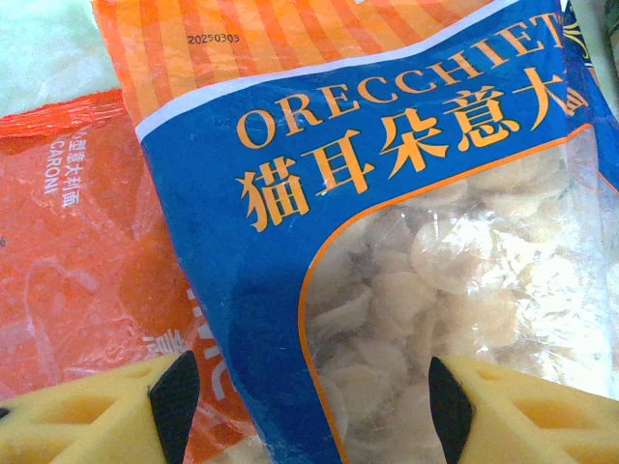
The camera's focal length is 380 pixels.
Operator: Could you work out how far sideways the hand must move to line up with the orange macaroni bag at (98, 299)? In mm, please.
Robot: 69 left
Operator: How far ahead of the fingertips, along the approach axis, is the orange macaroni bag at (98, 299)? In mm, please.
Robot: 25
